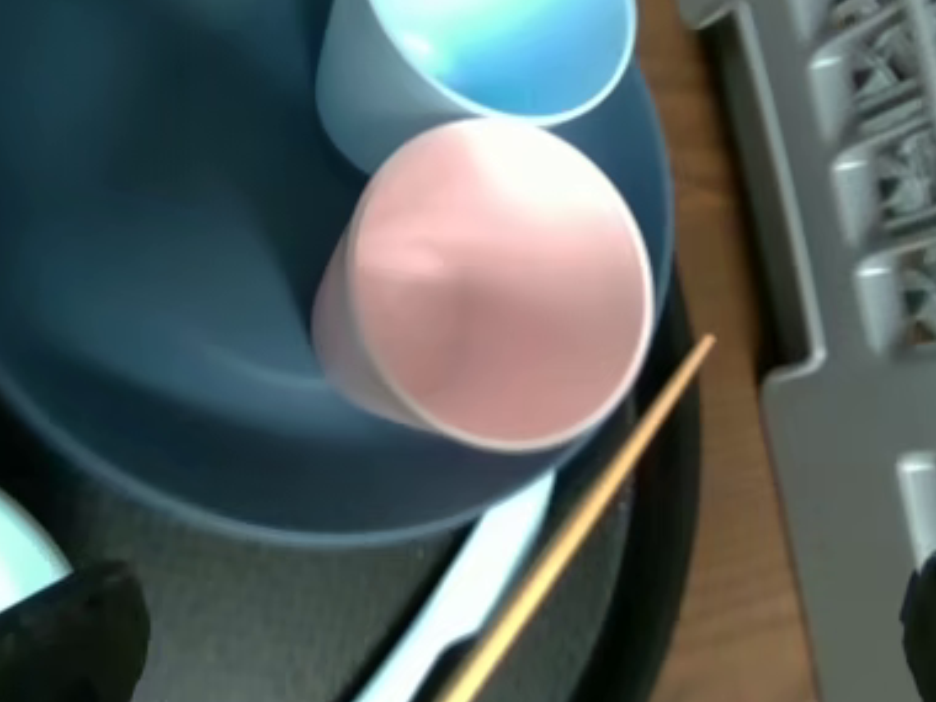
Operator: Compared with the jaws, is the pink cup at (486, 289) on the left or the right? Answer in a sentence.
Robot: The pink cup at (486, 289) is positioned to the gripper's left.
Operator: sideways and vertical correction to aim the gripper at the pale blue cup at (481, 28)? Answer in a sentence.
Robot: Relative to where the gripper currently aims, the pale blue cup at (481, 28) lies 14 mm to the left and 43 mm up.
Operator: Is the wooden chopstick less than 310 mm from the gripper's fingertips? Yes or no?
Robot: yes
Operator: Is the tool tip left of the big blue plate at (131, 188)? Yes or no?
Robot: no
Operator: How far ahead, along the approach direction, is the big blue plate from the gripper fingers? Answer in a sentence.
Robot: Projected onto the approach axis, the distance from the fingertips to the big blue plate comes to 149 mm.
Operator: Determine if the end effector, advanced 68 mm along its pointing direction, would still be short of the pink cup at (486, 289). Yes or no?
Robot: yes
